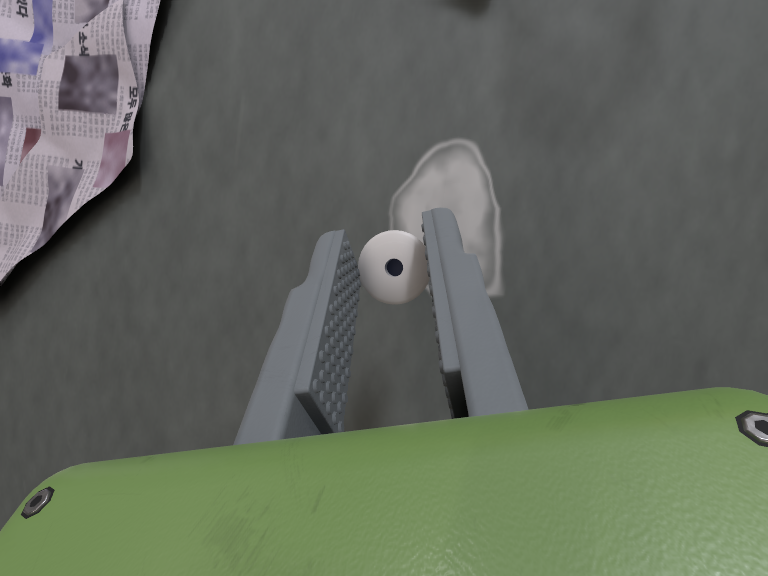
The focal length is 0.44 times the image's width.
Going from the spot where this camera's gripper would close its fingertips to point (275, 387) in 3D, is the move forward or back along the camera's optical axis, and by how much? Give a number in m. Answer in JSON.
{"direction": "back", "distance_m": 0.068}

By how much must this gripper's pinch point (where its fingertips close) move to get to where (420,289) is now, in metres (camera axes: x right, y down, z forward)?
(0.011, 0.025, -0.011)

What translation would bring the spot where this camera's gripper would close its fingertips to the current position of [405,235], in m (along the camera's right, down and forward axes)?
(0.006, 0.005, -0.012)

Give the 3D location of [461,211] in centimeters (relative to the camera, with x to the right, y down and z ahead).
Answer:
(5.2, -5.1, 23.8)

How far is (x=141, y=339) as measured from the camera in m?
0.281

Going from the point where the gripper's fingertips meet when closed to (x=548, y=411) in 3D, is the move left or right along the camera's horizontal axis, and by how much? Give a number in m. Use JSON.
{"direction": "right", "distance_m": 0.019}

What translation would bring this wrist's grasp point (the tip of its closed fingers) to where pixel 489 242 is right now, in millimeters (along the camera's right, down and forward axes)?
(67, -6, 92)

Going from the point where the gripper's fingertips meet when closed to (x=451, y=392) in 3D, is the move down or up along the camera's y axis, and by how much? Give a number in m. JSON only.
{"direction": "down", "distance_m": 0.046}

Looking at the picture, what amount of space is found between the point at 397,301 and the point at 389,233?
0.084ft

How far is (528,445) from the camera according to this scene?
1.65 inches

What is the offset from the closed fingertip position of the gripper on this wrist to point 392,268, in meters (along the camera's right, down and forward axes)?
(0.001, 0.017, -0.005)

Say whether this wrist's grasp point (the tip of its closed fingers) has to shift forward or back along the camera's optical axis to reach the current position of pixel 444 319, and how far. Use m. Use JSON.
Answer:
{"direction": "back", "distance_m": 0.064}

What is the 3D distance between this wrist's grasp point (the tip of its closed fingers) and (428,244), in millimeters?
41

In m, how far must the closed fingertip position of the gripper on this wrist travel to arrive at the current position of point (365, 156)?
0.124

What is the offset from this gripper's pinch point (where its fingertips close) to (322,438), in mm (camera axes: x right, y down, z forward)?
(-11, 46, -93)

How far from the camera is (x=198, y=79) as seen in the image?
267 mm

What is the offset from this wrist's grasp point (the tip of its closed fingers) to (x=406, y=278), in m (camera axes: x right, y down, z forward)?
(0.006, 0.021, -0.011)

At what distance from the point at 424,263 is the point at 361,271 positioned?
2.4 centimetres

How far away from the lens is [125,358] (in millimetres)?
284
